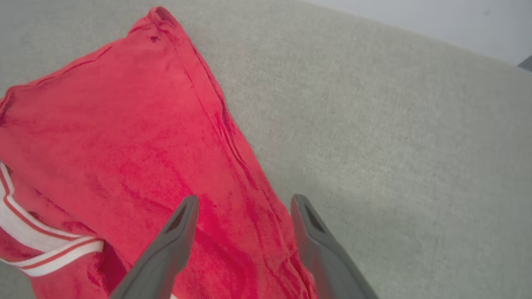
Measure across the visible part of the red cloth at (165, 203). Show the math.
Real size ≈ 21.0 cm
Opposite edges: (24, 273), (256, 159)
Size in pixels = sqrt((256 - 24)^2 + (273 - 159)^2) = 258 px
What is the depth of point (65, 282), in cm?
17.0
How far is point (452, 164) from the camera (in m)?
0.192
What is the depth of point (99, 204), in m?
0.188
